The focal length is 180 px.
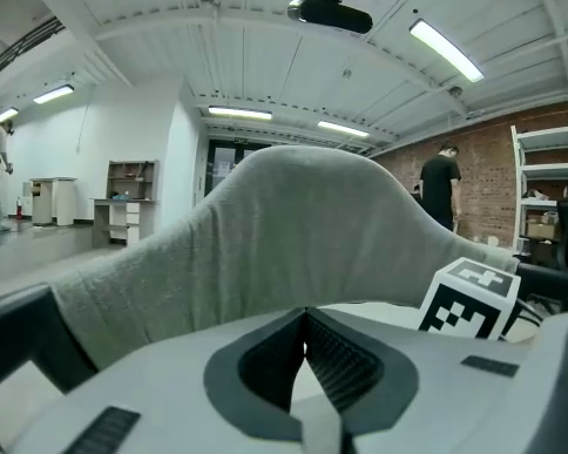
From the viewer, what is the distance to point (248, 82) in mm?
2530

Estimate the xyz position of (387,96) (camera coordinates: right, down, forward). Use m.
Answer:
(1.774, -2.302, 2.344)

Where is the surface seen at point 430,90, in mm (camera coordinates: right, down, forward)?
(2105, -2025, 1680)

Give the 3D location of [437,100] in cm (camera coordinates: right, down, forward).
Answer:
(259.4, -220.9, 197.6)

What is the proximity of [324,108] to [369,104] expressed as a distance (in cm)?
90.6

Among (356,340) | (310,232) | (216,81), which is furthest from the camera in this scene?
(216,81)

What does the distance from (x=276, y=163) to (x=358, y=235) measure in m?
0.169

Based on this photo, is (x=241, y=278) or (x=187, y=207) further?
(x=187, y=207)

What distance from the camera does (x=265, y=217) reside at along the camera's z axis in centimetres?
24.4

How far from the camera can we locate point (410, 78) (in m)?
1.594

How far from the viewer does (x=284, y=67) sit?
2117mm

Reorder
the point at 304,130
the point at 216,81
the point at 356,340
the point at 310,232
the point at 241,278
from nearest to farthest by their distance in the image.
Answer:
the point at 356,340 < the point at 241,278 < the point at 310,232 < the point at 216,81 < the point at 304,130

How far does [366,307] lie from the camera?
1181 mm

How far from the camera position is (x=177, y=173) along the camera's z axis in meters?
2.850

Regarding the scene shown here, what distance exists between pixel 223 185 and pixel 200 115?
174.93 inches

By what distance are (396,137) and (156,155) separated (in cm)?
514.6

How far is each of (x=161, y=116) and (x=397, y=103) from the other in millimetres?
4064

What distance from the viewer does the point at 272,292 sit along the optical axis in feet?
0.783

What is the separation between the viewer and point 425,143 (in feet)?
9.550

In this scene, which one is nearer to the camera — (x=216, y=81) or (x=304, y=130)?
(x=216, y=81)

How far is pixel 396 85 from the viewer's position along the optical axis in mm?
2002

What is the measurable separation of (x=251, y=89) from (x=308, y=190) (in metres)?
3.536
